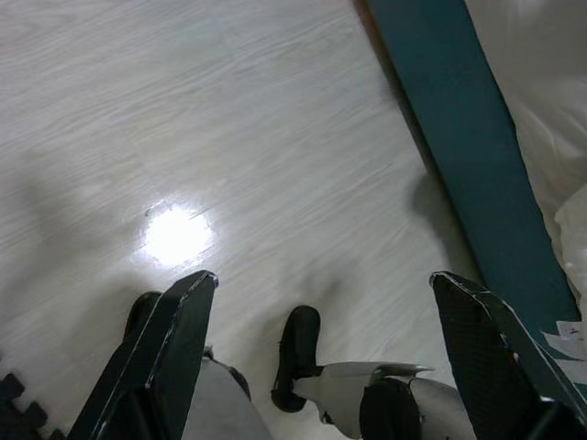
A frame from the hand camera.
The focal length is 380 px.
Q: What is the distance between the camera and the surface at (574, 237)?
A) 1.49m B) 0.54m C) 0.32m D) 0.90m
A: B) 0.54m
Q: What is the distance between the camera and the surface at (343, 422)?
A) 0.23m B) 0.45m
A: B) 0.45m
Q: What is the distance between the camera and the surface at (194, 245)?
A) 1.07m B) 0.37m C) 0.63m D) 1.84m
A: C) 0.63m
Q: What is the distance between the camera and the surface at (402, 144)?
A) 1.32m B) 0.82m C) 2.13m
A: B) 0.82m
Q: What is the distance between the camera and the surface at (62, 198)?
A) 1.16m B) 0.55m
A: B) 0.55m
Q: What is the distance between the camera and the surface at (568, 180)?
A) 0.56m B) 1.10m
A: A) 0.56m
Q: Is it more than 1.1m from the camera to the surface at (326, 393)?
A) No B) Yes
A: A) No
